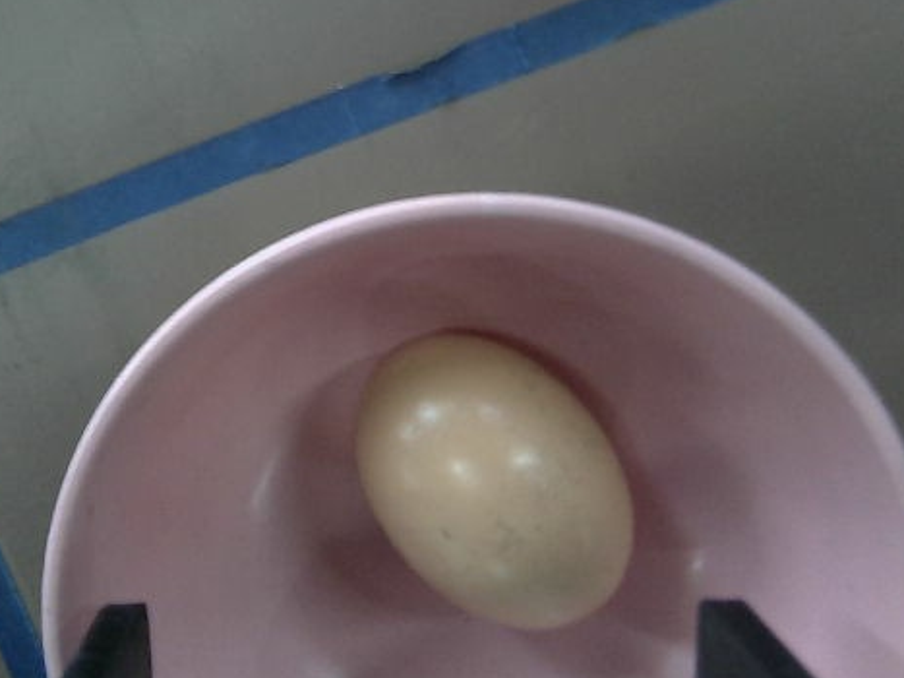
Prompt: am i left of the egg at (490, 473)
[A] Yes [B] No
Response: [A]

